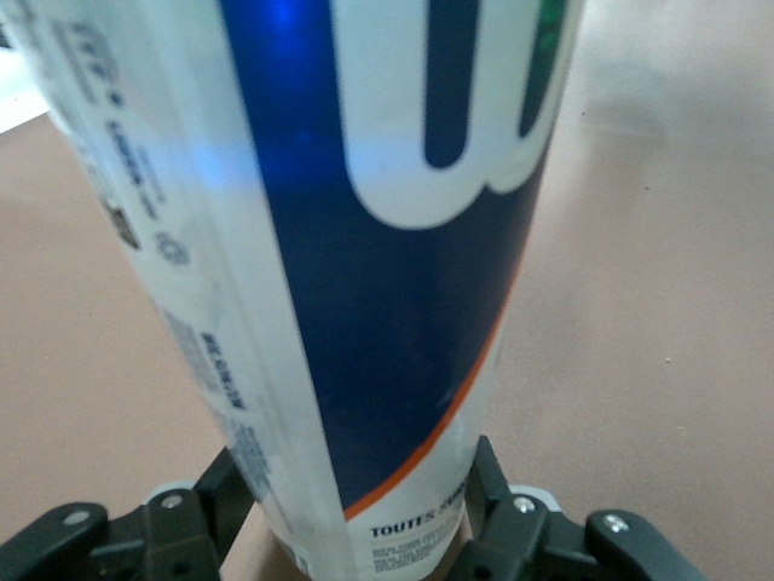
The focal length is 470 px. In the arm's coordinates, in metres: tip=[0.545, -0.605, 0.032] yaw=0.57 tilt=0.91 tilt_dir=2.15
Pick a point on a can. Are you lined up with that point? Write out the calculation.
Can: at (312, 170)
Going straight down, the gripper lands at: (366, 510)
Offset right in the picture ≈ 0.006 m (measured in the arm's xy plane; from this camera angle, the point appears left of the landing spot)
Offset up in the picture ≈ -0.032 m (measured in the arm's xy plane; from this camera angle, the point appears above the landing spot)
Picture right, in the arm's axes = (cos(yaw), sin(yaw)) = (cos(0.57), sin(0.57)) = (0.842, 0.540)
Picture up, in the arm's axes = (-sin(yaw), cos(yaw)) = (-0.540, 0.842)
Move = offset right · picture right + offset up · picture up = 0.006 · (0.842, 0.540) + (-0.032) · (-0.540, 0.842) = (0.022, -0.024) m
Goal = tip + move = (0.545, -0.605) + (0.022, -0.024) = (0.567, -0.629) m
Length of the move = √(0.022² + (-0.024)²) = 0.033 m
Lined up (within 0.02 m)? 0.033 ≥ 0.02, so no
